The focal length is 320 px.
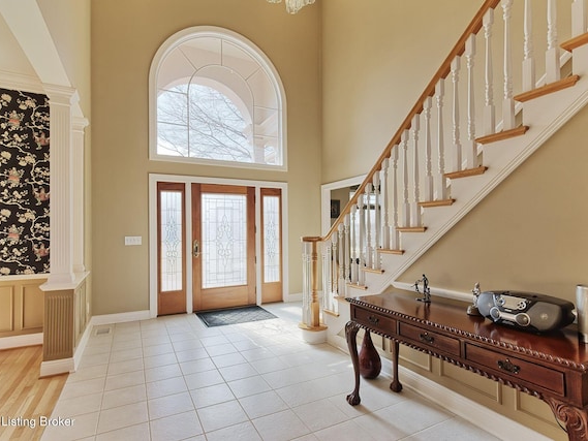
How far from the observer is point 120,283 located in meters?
4.36

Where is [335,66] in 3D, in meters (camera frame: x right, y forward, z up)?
(0.71, 5.48, 2.66)

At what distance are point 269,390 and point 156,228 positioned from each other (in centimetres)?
297

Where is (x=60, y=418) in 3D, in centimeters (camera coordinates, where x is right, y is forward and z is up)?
(-163, 218, -138)

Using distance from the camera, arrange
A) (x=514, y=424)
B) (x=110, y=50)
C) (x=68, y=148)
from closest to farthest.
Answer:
(x=514, y=424)
(x=68, y=148)
(x=110, y=50)

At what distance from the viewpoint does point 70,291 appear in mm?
2869

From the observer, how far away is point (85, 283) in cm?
366

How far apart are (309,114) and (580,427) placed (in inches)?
211

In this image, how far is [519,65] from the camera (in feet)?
9.56

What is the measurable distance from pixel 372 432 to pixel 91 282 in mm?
3861

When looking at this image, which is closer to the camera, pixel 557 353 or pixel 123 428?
pixel 557 353

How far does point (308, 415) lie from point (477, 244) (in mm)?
1642

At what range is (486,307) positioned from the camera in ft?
5.75

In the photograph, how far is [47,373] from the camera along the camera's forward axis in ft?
9.13

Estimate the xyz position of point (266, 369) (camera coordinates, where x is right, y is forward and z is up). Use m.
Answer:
(-0.26, 2.93, -1.38)

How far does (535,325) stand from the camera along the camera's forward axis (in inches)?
60.6

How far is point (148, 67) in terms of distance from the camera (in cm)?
456

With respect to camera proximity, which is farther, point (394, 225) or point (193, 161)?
point (193, 161)

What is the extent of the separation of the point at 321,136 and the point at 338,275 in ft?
10.6

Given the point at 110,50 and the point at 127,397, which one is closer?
the point at 127,397

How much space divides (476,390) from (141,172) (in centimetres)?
453

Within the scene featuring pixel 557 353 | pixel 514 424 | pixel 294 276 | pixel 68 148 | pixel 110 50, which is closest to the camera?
pixel 557 353

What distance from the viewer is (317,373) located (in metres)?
2.84
